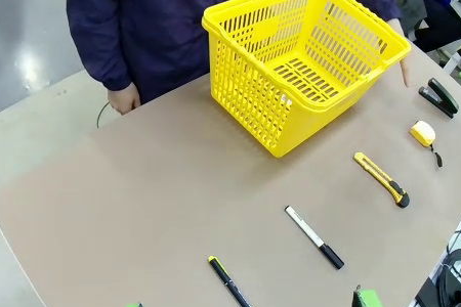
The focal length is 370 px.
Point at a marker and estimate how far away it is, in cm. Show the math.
Location: (325, 249)
Endpoints: (286, 207), (341, 267)
Size in pixels = √((341 − 286)² + (267 − 207)²) = 81 px
Actual size ≈ 13.7 cm
Distance from the camera = focal length × actual size ÷ size in pixels = 370 × 13.7 ÷ 81 = 62.6 cm
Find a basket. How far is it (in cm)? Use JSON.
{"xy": [298, 50], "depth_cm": 81.5}
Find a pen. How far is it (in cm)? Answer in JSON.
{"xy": [216, 264], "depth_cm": 54.3}
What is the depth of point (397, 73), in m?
0.892
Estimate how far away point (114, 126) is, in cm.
63.9
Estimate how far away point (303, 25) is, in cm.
75.8
